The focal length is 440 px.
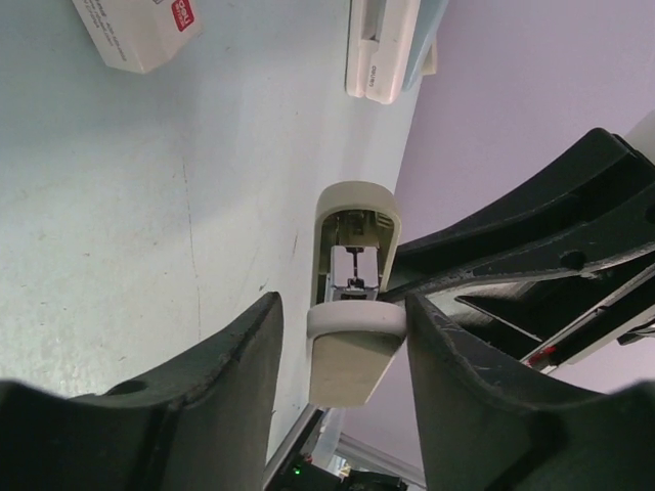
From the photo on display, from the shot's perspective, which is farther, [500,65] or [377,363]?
[500,65]

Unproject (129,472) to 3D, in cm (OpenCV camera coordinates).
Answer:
(-2.3, 2.7, 5.2)

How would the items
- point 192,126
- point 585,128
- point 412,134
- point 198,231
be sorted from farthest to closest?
point 412,134 → point 585,128 → point 198,231 → point 192,126

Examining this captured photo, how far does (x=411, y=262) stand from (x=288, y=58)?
0.135m

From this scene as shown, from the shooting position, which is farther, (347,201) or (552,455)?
(347,201)

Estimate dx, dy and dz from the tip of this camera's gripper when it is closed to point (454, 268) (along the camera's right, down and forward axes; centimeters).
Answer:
(4.6, -0.9, 2.5)

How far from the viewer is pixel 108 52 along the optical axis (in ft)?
0.427

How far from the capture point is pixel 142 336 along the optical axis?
20.0 cm

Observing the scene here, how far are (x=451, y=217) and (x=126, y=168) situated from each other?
564 mm

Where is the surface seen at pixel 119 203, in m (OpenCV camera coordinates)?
(-0.075, -0.015, 0.162)

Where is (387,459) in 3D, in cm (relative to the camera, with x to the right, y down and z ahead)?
(12.1, 43.3, 87.9)

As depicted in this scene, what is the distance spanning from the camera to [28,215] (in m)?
0.132

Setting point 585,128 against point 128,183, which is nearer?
point 128,183

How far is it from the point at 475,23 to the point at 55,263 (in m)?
0.577

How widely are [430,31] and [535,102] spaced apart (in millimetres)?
306

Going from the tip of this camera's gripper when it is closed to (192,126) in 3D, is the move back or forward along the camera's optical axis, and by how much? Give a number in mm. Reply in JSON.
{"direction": "forward", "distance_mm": 37}

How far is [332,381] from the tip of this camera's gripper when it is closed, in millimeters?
31

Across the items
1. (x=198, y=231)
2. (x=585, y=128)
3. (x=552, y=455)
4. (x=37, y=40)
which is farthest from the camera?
(x=585, y=128)

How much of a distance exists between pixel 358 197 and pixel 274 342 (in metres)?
0.052

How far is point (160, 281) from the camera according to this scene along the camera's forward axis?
0.200 m

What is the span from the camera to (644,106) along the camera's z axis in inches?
20.31

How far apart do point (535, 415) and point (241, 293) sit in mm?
248

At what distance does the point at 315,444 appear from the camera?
626 mm

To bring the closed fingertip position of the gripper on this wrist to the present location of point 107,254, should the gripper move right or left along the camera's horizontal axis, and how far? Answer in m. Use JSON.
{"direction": "left", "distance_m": 0.086}

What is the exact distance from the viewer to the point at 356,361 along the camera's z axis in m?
0.141

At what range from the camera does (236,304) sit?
10.97 inches

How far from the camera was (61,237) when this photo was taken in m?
0.145
